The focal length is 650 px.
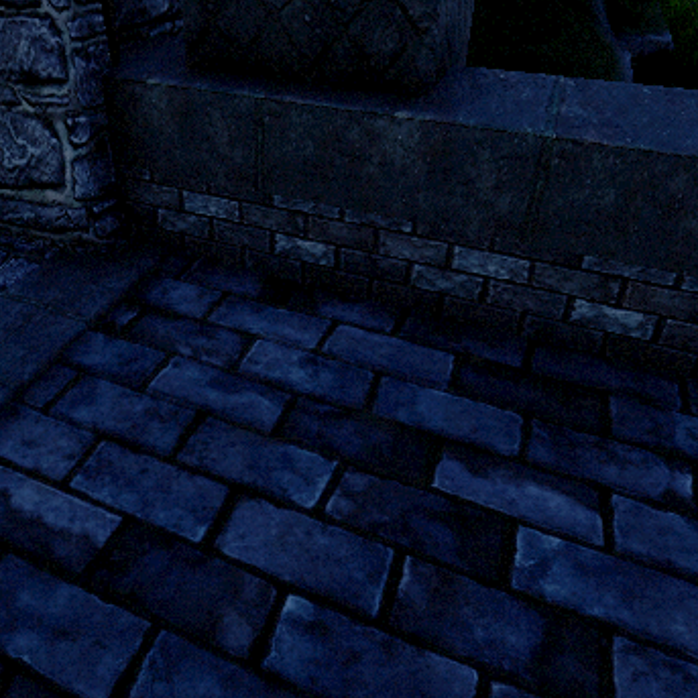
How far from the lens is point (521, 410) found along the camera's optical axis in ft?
10.0

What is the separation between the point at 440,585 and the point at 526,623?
0.27m

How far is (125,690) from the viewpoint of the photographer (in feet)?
6.57

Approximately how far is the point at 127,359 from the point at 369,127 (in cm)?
159

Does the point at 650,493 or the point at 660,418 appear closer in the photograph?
the point at 650,493

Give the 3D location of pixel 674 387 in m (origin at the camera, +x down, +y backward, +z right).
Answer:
(0.13, -3.20, 1.41)

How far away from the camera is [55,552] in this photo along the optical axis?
230cm

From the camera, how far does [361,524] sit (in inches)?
99.5

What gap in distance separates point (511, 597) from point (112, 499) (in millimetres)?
1407

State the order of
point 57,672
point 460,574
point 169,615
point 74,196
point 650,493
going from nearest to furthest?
point 57,672, point 169,615, point 460,574, point 650,493, point 74,196

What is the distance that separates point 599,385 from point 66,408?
238 cm

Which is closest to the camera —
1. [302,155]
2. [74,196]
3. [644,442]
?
[644,442]

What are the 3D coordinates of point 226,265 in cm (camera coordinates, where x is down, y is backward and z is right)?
(-50, -373, -72)

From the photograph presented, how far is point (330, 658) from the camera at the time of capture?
2.15 metres

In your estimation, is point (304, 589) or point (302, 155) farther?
point (302, 155)

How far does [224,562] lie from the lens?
7.71 feet

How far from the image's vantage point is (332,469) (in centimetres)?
268

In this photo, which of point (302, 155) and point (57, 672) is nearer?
point (57, 672)

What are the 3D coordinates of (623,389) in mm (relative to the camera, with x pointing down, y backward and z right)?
(142, -3178, 1188)

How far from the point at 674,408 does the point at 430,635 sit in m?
1.56

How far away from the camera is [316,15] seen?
9.73 feet

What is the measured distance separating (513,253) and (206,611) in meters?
2.01

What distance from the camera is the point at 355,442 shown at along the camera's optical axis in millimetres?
2818
